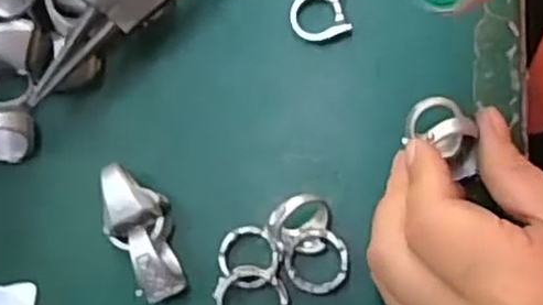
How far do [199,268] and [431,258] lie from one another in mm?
97

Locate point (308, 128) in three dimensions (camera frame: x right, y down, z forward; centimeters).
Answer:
(1.5, -1.0, 29.6)

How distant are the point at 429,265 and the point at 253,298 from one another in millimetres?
77

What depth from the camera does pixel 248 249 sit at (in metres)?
0.28

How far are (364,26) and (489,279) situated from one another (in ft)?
0.42

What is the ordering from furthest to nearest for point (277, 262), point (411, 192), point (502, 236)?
point (277, 262) > point (411, 192) > point (502, 236)

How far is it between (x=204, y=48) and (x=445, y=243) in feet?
0.45

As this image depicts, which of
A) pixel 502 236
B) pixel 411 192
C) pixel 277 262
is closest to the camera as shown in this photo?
pixel 502 236

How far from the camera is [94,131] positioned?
0.30m

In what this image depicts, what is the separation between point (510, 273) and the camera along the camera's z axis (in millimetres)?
213

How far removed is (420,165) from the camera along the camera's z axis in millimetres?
249

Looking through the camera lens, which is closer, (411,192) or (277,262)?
(411,192)

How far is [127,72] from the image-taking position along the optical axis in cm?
31.0

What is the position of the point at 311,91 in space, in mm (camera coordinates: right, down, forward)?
(16, -25, 299)

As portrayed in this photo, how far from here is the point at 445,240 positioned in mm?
223

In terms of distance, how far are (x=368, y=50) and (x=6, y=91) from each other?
0.15 m

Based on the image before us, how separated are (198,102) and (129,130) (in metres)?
0.03

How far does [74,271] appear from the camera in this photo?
294 mm

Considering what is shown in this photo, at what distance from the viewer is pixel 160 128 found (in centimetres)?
30.1

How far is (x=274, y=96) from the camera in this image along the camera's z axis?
29.9 cm

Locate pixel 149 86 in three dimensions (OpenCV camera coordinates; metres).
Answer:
(-0.051, -0.028, 0.307)

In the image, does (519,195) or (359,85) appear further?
(359,85)

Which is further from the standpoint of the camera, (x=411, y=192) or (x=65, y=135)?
(x=65, y=135)
